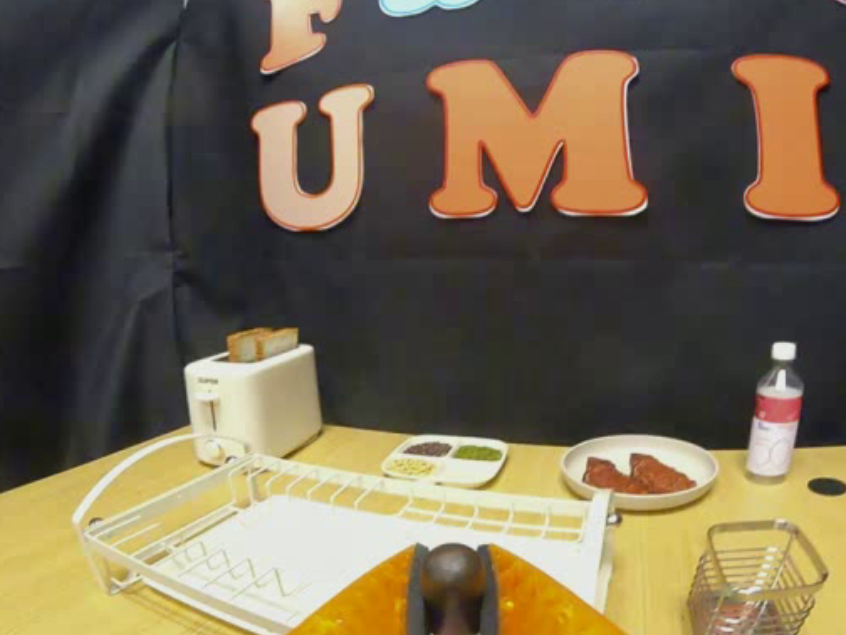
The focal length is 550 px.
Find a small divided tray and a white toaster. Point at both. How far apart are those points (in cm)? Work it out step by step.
Small divided tray: at (447, 461), depth ≈ 69.5 cm
White toaster: at (252, 398), depth ≈ 65.8 cm
Offset in the image plane ≈ 26.4 cm
Depth offset = 69.5 - 65.8 = 3.7 cm
Total distance = √(offset in the image plane² + depth offset²) = √(26.4² + 3.7²) = 26.7 cm
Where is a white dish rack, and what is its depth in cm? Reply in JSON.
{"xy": [299, 536], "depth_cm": 48.0}
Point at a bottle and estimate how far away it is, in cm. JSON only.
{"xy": [776, 414], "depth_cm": 54.1}
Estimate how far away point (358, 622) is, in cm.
10.1
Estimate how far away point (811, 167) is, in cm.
66.0
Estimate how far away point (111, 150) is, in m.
0.97
